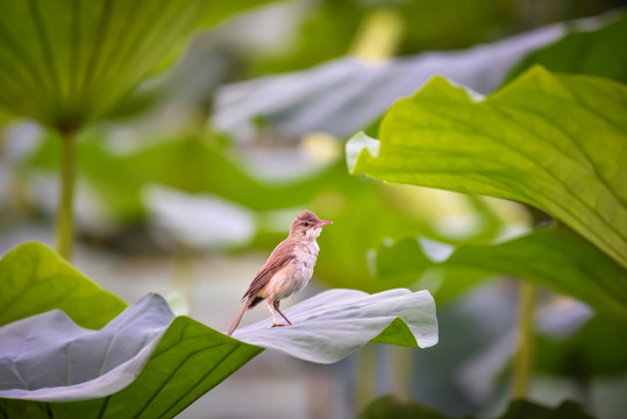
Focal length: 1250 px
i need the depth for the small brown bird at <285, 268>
~4.7 feet.
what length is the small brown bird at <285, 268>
~0.5 feet.
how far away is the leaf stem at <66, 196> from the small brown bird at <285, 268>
~2.6 feet.
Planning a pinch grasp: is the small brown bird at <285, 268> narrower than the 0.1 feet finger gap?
No.
